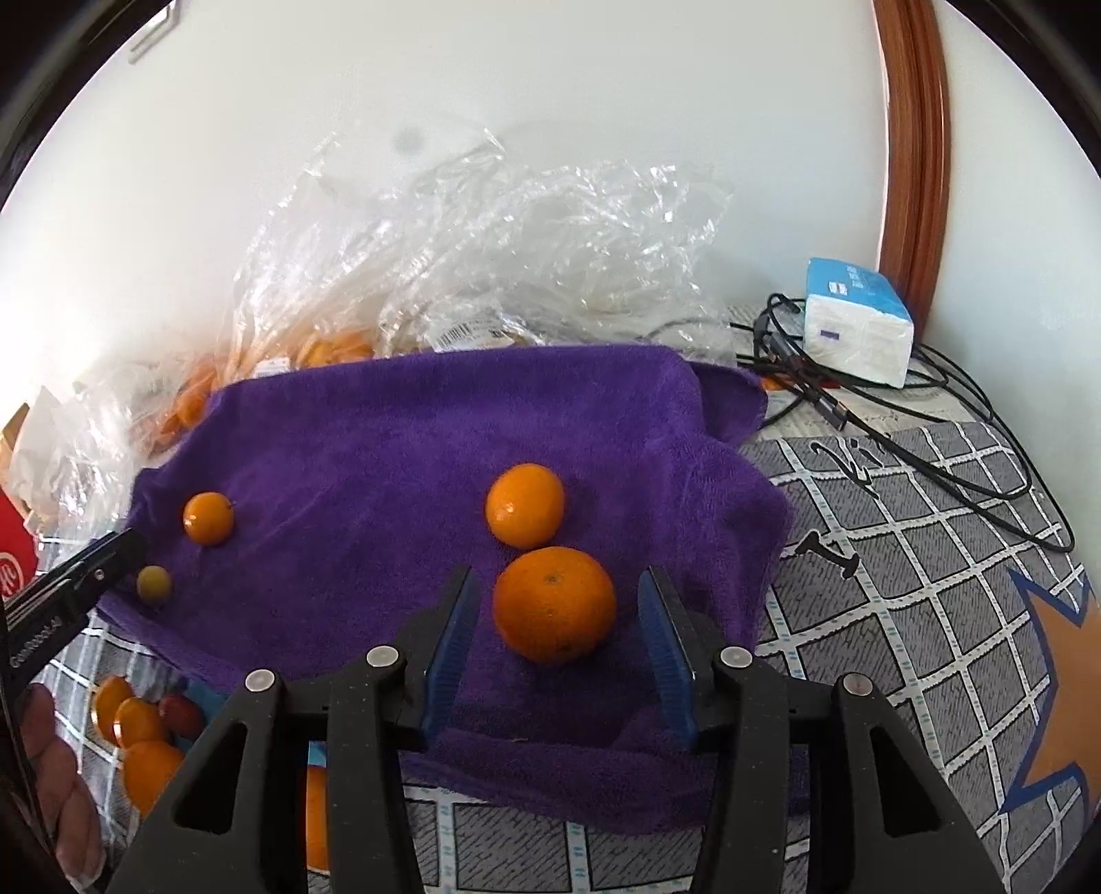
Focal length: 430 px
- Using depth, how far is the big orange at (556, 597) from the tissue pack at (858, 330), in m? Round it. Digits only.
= 0.28
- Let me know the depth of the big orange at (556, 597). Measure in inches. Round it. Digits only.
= 5
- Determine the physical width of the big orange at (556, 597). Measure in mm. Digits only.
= 41
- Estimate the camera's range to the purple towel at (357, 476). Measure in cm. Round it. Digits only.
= 22
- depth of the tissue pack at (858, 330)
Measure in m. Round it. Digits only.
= 0.24
